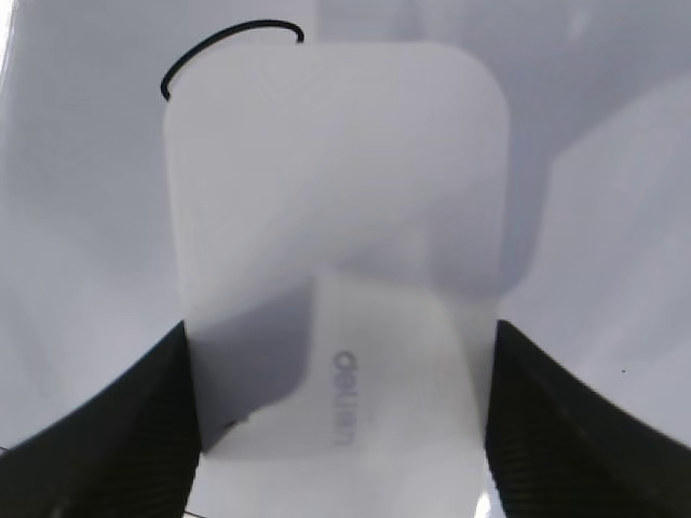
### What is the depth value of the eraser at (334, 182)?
0.100 m

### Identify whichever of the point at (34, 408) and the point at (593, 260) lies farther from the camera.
the point at (34, 408)

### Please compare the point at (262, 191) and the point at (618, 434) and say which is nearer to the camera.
the point at (618, 434)

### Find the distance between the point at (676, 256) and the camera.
0.191 m

